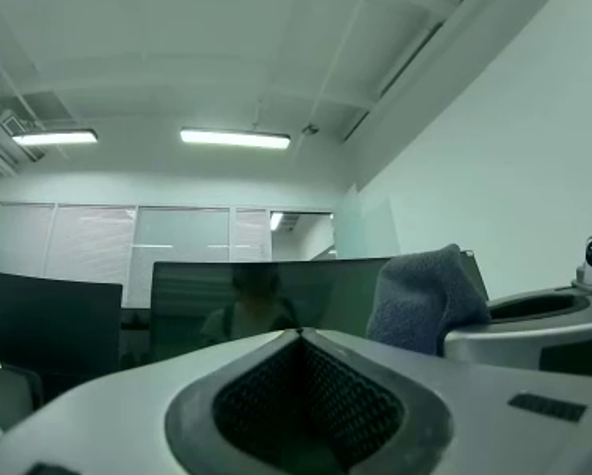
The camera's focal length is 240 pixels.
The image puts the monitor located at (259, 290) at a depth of one foot.
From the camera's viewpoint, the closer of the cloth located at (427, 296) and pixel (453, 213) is the cloth located at (427, 296).
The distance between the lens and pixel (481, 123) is four feet.
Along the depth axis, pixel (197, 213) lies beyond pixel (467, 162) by four feet.
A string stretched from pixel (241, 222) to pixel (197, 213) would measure two feet.
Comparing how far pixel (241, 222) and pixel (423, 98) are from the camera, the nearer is pixel (423, 98).
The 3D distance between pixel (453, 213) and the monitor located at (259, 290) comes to six feet.
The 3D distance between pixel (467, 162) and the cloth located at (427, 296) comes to six feet.
